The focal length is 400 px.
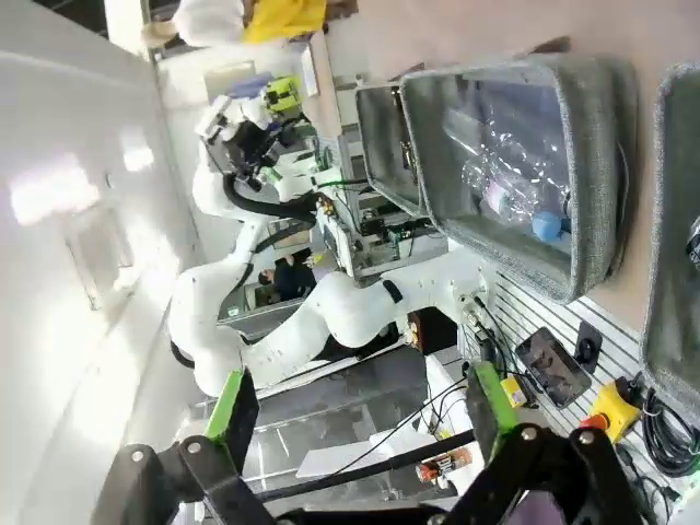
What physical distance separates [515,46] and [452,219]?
260 mm

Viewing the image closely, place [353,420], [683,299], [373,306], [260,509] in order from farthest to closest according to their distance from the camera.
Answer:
[353,420] > [373,306] > [683,299] > [260,509]

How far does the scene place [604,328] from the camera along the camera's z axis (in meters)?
0.55

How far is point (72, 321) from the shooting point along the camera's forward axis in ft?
6.74

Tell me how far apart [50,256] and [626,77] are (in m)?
2.73

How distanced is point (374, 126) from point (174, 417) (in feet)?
10.27

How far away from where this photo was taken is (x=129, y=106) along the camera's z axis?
3.90 metres

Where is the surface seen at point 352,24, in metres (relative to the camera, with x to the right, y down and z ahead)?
(0.012, -1.445, 2.022)

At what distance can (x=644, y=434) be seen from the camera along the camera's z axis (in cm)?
43.6

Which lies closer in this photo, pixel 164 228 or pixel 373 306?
pixel 373 306

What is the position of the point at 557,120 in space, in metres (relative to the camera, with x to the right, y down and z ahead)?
(0.218, -0.157, 0.357)

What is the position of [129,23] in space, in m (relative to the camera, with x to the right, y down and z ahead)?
(-2.997, -3.338, 4.007)

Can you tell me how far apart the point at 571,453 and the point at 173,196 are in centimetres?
551.3

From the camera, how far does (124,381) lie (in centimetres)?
245.6

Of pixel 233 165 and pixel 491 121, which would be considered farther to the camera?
pixel 233 165

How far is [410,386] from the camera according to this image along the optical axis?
4320 mm

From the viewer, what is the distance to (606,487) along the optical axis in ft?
0.23

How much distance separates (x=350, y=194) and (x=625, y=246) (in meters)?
1.94

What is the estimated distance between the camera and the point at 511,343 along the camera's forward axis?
2.807 feet

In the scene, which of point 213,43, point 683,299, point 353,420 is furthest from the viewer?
point 353,420

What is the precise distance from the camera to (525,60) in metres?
0.26

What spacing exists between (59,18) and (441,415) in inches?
162.51

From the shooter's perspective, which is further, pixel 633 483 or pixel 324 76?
pixel 324 76
